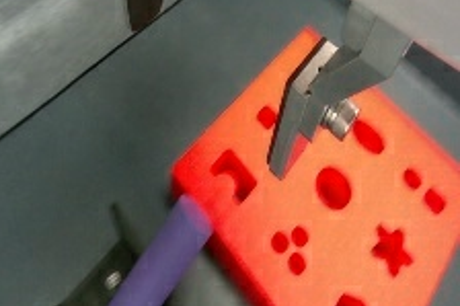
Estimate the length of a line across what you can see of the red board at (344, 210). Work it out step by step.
Real size ≈ 23.8 cm
Endpoints: (254, 305), (421, 132)
Size in pixels = √((421 − 254)² + (305 − 132)²) = 240 px
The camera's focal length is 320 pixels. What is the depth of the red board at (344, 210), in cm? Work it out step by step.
Depth = focal length × real size / size in pixels = 320 × 23.8 / 240 = 31.7 cm
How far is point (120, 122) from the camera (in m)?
0.398
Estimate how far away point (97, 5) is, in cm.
42.0
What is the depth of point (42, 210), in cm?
35.0
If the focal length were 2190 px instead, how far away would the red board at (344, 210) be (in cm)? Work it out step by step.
Depth = focal length × real size / size in pixels = 2190 × 23.8 / 240 = 217.2 cm
